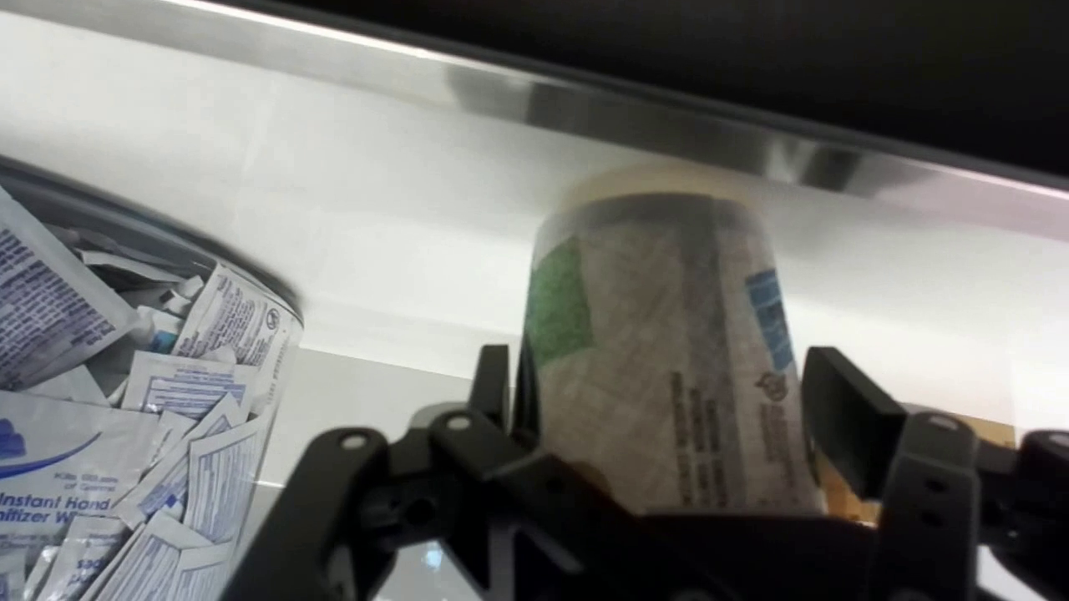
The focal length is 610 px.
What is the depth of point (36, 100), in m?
0.157
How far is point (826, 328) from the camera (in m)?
0.217
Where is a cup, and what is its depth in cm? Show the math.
Position in the image: (652, 335)
Endpoints: (534, 392), (790, 340)
Apparent size = √((790 - 534)² + (392 - 340)²) = 261 px
True size ≈ 5.9 cm
Distance from the camera = focal length × true size / apparent size = 610 × 5.9 / 261 = 13.8 cm
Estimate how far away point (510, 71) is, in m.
0.112
